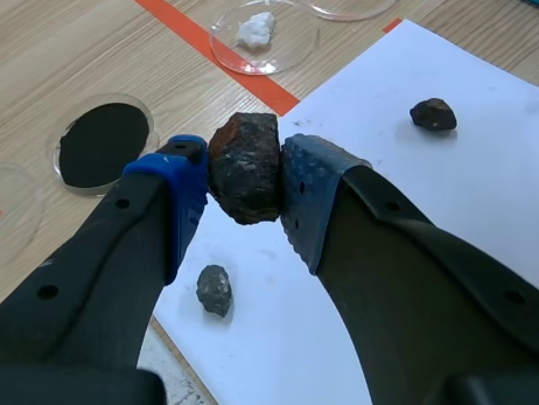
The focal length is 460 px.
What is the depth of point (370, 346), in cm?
10.3
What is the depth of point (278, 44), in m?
0.385
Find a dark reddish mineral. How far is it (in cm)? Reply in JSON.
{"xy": [246, 166], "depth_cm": 14.0}
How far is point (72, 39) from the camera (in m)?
0.440
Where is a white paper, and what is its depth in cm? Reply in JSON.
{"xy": [494, 177], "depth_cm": 28.8}
